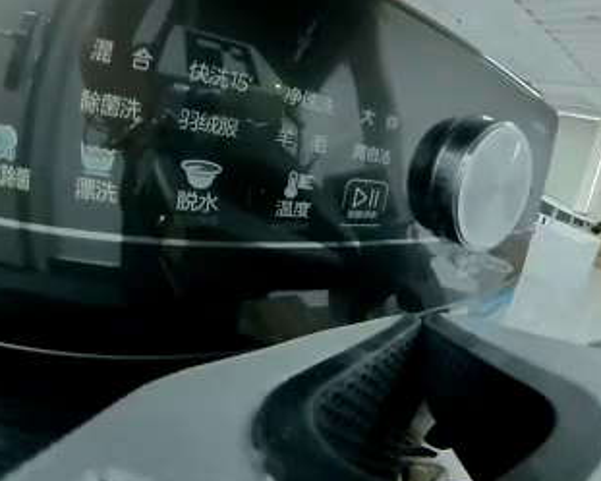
In camera coordinates, the spot at column 586, row 26 has a depth of 5 feet.
Along the camera's viewing axis, the spot at column 555, row 176 is 13 feet out.
Seen from the camera, the spot at column 563, row 134 lies at a depth of 12 feet.
Taking depth into account, the spot at column 574, row 281 and the spot at column 586, row 26 are 10 feet apart.
The spot at column 574, row 281 has a depth from the camera of 7 feet.
The distance from the camera to the spot at column 576, row 45 comes out to 6 feet.
